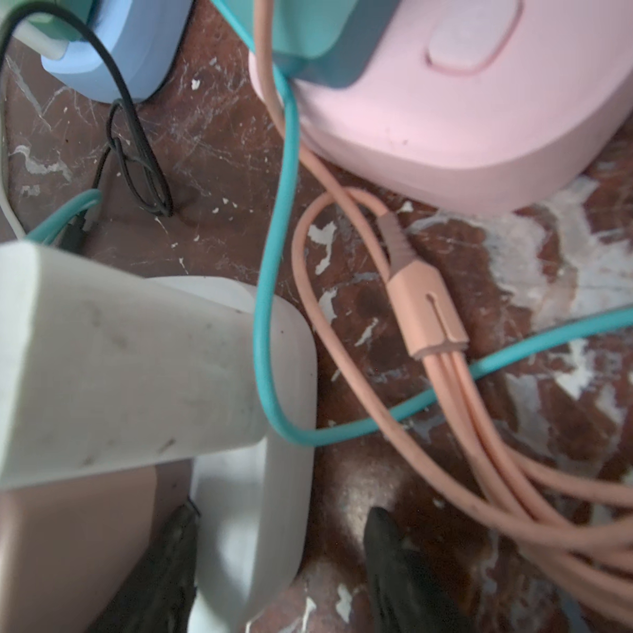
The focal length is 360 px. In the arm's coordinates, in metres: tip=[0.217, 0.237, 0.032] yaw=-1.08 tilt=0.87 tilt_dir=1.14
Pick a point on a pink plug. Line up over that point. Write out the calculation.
Pink plug: at (57, 537)
Spot straight below the gripper: (272, 521)
Offset right in the picture ≈ -0.017 m
Offset up in the picture ≈ 0.006 m, ignoring height (the point only appears below the landing spot because of the viewpoint)
Picture right, in the arm's axes = (cos(yaw), sin(yaw)) = (cos(-1.08), sin(-1.08)) = (0.471, -0.882)
Picture up, in the arm's axes = (-sin(yaw), cos(yaw)) = (0.882, 0.471)
Move = offset right × picture right + offset up × picture up = -0.017 × (0.471, -0.882) + 0.006 × (0.882, 0.471) = (-0.003, 0.018) m
Target = tip + move = (0.217, 0.237) + (-0.003, 0.018) = (0.214, 0.255) m
Distance to move = √((-0.003)² + 0.018²) = 0.018 m
Lined up before moving (within 0.02 m)? 0.018 < 0.02, so yes
